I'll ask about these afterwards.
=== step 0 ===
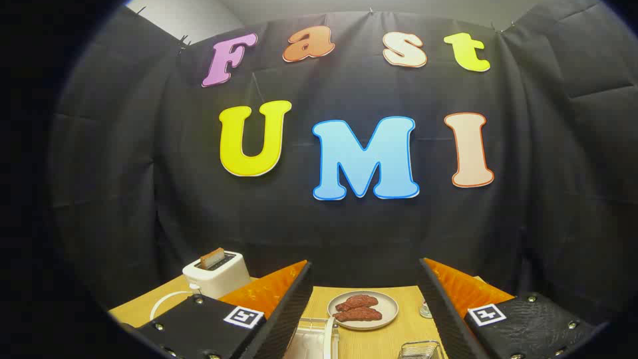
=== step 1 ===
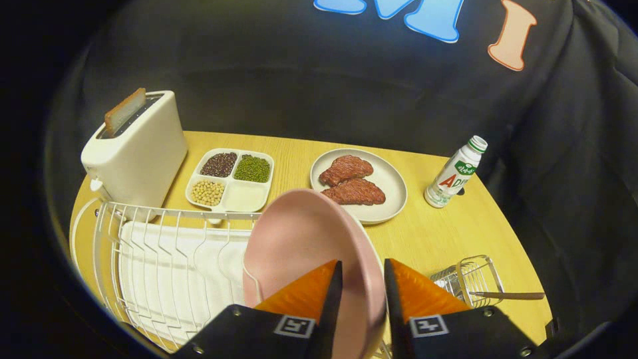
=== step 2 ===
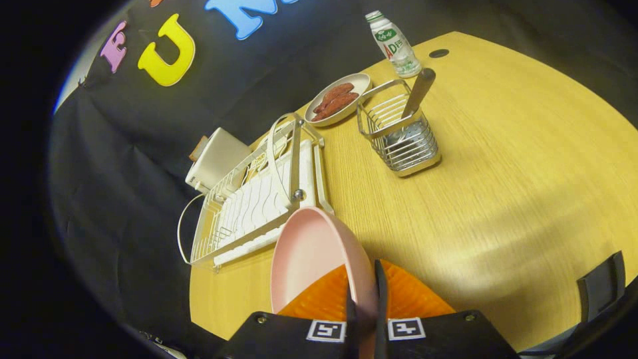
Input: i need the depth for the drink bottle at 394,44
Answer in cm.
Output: 32.3 cm.
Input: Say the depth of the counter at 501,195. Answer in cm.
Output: 15.3 cm.
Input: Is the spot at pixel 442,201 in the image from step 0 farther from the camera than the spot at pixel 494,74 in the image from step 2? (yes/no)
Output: Yes.
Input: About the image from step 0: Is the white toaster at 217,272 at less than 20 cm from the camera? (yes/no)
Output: No.
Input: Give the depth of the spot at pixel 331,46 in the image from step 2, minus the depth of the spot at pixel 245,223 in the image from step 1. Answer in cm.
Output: 20.4 cm.
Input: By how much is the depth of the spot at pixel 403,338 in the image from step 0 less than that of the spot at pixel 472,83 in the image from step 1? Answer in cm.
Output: 6.3 cm.
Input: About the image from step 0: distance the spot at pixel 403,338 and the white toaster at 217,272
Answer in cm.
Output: 49.3 cm.
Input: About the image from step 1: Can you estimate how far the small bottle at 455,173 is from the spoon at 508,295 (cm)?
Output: 26.8 cm.
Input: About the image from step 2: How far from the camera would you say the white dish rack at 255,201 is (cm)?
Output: 47.7 cm.
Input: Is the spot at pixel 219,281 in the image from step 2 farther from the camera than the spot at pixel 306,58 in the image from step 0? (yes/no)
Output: No.
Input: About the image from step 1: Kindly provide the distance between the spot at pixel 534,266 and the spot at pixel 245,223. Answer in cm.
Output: 92.4 cm.
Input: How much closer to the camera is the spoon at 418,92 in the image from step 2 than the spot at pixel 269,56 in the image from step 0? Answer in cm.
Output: 58.9 cm.
